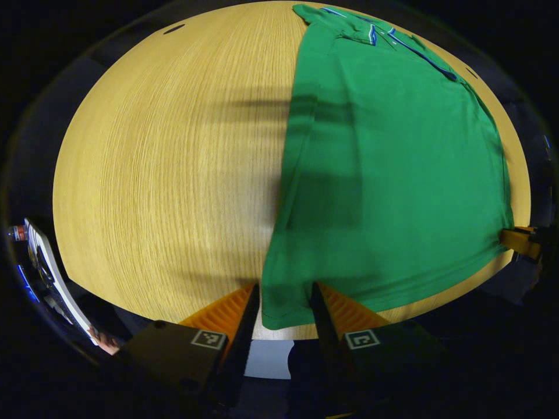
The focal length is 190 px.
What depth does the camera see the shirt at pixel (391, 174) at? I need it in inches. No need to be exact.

Seen from the camera, the shirt at pixel (391, 174) lies at a depth of 6in.

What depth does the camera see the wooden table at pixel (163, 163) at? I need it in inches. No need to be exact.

Seen from the camera, the wooden table at pixel (163, 163) lies at a depth of 6in.

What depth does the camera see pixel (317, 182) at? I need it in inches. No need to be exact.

Seen from the camera, pixel (317, 182) lies at a depth of 6in.

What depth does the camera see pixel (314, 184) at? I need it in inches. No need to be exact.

Seen from the camera, pixel (314, 184) lies at a depth of 6in.

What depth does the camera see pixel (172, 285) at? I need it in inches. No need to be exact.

Seen from the camera, pixel (172, 285) lies at a depth of 6in.

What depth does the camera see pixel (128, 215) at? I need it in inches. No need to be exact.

Seen from the camera, pixel (128, 215) lies at a depth of 6in.

